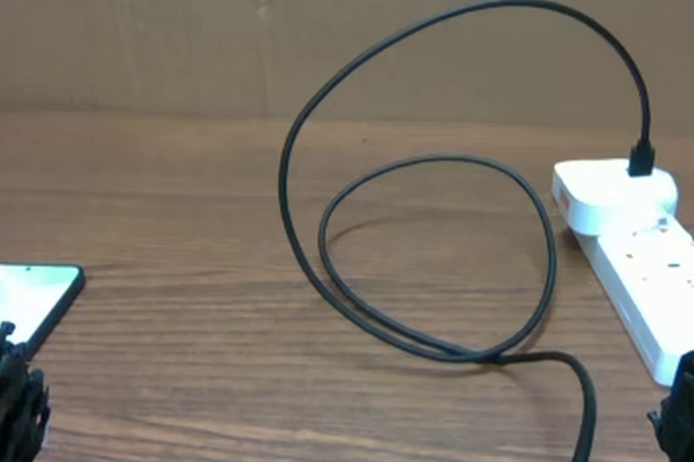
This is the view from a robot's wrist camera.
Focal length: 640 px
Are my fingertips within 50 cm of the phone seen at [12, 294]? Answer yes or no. Yes.
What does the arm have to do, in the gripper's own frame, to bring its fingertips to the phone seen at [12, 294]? 21.5 cm left, 17.1 cm down, 24.0 cm forward.
